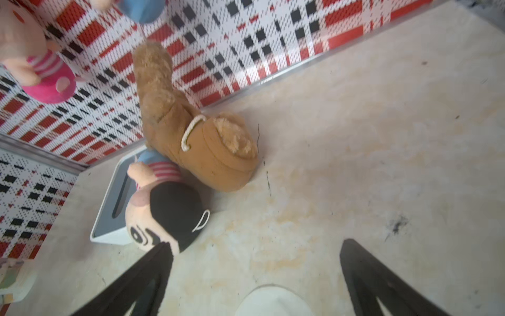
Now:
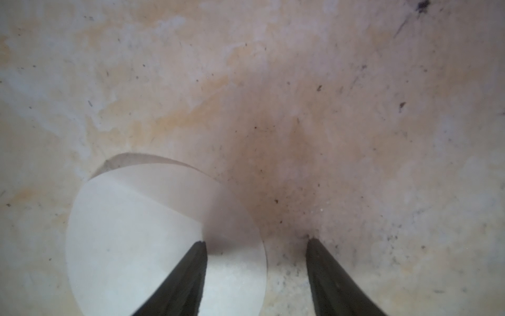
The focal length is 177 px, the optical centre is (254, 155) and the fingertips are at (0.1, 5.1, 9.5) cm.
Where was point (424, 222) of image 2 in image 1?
out of view
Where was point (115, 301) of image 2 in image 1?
out of view
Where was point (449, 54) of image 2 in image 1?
[417, 254]
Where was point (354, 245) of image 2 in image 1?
out of view
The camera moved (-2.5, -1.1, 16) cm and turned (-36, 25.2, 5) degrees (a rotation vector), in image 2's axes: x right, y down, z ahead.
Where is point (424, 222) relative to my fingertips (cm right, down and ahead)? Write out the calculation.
In image 1: out of view, so can't triangulate
Depth by eye ≈ 9.5 cm
Right of the camera ≈ 9.1 cm
Down from the camera ≈ 3.4 cm
Offset = (right, down, depth) - fingertips = (9.1, 3.4, 9.5) - (0.1, 5.1, 9.5) = (9.0, -1.7, 0.0) cm
Would closing now pinch that exact spot? no
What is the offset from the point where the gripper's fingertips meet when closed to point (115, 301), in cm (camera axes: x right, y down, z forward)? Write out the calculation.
In image 1: out of view, so can't triangulate
Depth by eye ≈ 11.1 cm
Right of the camera ≈ -8.8 cm
Down from the camera ≈ 8.5 cm
Offset = (right, down, depth) - fingertips = (-8.8, 8.5, 11.1) - (0.1, 5.1, 9.5) = (-8.9, 3.4, 1.6) cm
Would closing now pinch that exact spot? no
